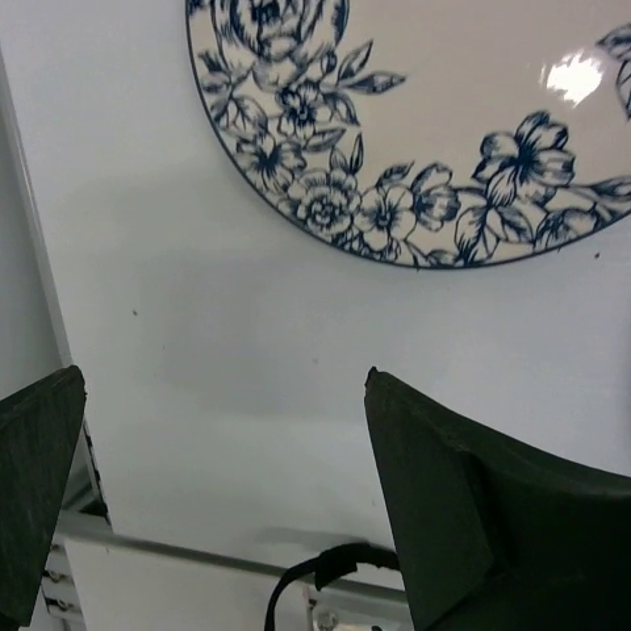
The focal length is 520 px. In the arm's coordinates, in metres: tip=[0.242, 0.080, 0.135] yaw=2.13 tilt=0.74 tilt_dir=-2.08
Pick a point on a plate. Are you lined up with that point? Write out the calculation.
Plate: at (435, 134)
Where the gripper would land if lowered vertically: (334, 296)
Gap right in the picture ~ 0.044 m
Gap up in the picture ~ 0.076 m
Picture right, in the arm's axes = (cos(yaw), sin(yaw)) = (cos(2.13), sin(2.13)) = (-0.531, 0.848)
Picture up, in the arm's axes = (-sin(yaw), cos(yaw)) = (-0.848, -0.531)
Move = gap right * picture right + gap up * picture up = 0.044 * (-0.531, 0.848) + 0.076 * (-0.848, -0.531) = (-0.088, -0.003) m
New position = tip + move = (0.242, 0.080) + (-0.088, -0.003) = (0.154, 0.077) m
Length of the move = sqrt((-0.088)**2 + (-0.003)**2) = 0.088 m
Lined up (within 0.02 m)? 0.088 >= 0.02, so no
